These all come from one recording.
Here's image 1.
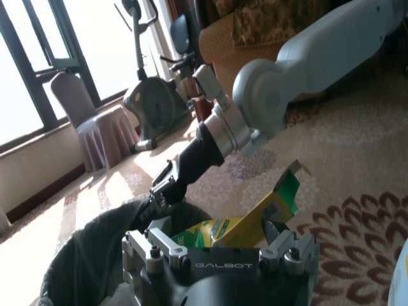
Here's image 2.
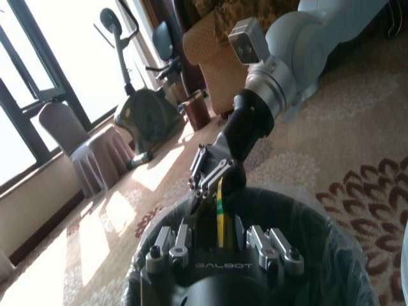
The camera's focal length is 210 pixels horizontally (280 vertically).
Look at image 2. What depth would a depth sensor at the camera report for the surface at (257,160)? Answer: The distance between the lens and the surface at (257,160) is 1.13 meters.
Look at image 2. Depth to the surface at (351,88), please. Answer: Looking through the camera, the surface at (351,88) is about 1.18 meters away.
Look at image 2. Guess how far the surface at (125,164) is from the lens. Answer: The camera is separated from the surface at (125,164) by 2.38 meters.
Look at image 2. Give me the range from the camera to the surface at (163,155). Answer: From the look of it, the surface at (163,155) is 2.09 meters from the camera.
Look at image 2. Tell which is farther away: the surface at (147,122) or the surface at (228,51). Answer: Ranking the surface at (147,122) and the surface at (228,51) by depth, the farther comes out as the surface at (147,122).
